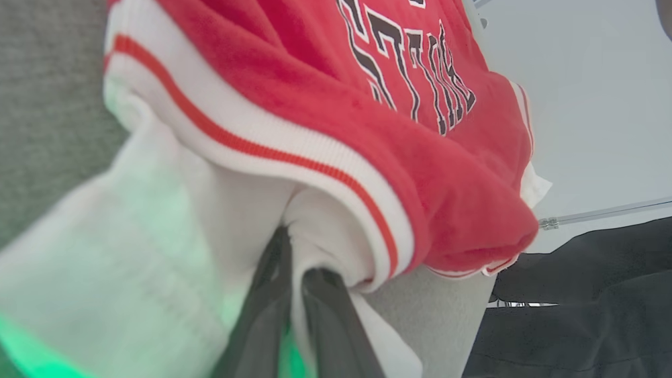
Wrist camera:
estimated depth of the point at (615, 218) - 1183 mm
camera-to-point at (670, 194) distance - 1095 mm
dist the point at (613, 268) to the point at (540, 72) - 827 mm
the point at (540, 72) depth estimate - 1237 mm
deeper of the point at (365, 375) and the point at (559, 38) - the point at (559, 38)
